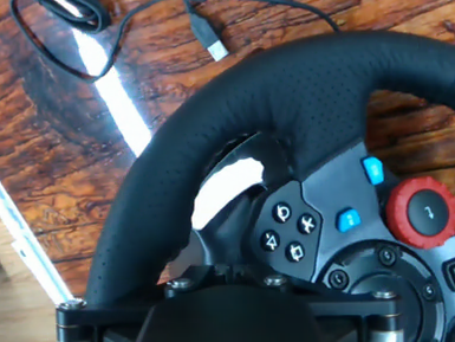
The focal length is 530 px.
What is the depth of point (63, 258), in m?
0.584
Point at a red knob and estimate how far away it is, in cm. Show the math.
Position in the image: (421, 207)
Edges: (418, 177), (426, 248)
Span in pixels = √((426 - 418)² + (248 - 177)²) = 71 px
Physical span ≈ 3.4 cm
Depth = focal length × physical span / span in pixels = 530 × 3.4 / 71 = 25.4 cm
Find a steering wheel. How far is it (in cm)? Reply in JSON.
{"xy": [292, 94], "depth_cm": 24.9}
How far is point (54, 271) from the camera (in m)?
0.600
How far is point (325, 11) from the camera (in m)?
0.372
